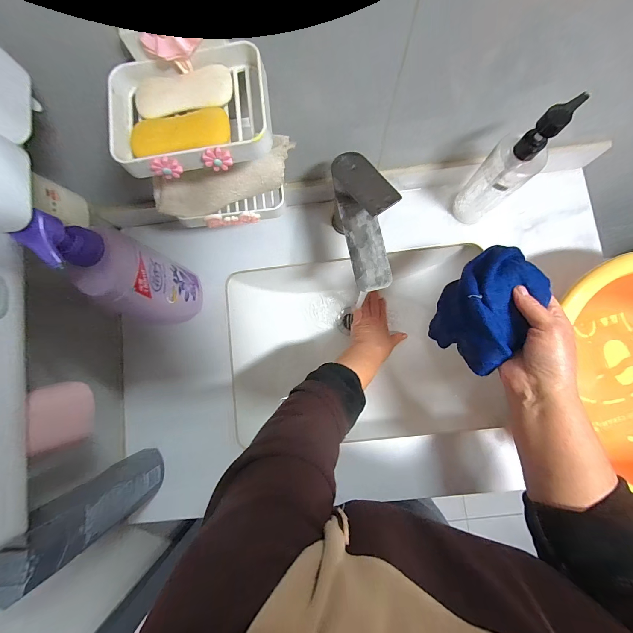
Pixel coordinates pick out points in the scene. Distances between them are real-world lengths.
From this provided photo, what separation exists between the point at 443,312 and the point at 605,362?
0.996 ft

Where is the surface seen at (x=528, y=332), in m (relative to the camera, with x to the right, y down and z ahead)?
(0.222, 0.017, 0.301)

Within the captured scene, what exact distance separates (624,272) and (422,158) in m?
0.300

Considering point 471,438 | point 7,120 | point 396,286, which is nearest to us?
point 7,120

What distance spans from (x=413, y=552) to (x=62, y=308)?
50.1 cm

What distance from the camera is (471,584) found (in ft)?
0.701

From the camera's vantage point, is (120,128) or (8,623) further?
(8,623)

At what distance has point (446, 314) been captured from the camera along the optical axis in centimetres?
36.5

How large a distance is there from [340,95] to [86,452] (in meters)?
0.614

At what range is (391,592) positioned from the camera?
0.608ft

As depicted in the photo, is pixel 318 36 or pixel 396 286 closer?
pixel 318 36

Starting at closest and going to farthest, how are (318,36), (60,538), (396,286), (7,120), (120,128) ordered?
1. (7,120)
2. (120,128)
3. (60,538)
4. (318,36)
5. (396,286)

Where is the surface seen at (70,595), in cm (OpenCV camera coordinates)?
(-30.8, 35.0, 36.2)

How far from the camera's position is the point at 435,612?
0.181 m

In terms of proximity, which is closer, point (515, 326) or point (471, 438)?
point (515, 326)

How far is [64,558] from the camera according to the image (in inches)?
11.33

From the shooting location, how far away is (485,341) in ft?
1.050

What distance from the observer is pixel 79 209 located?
0.330 m

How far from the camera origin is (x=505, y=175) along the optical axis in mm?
358

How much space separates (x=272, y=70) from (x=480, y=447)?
603mm

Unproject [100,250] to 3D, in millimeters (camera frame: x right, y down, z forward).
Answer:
(-217, -66, 290)

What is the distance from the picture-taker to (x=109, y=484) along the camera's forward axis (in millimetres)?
354

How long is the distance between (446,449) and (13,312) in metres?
0.538
